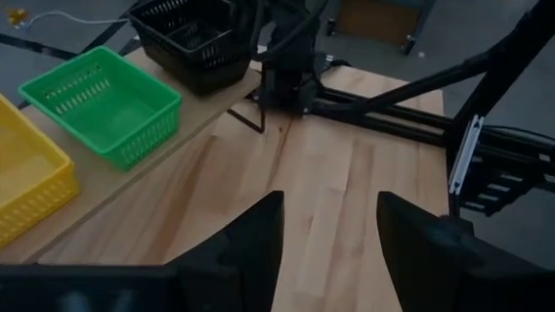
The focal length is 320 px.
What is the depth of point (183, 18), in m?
0.50
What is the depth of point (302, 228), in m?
0.53
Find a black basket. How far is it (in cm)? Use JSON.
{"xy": [194, 28], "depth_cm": 51.6}
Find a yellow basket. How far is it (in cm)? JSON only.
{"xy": [25, 171], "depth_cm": 36.9}
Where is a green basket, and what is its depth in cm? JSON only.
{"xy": [106, 101], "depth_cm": 44.5}
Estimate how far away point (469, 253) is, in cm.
6.5
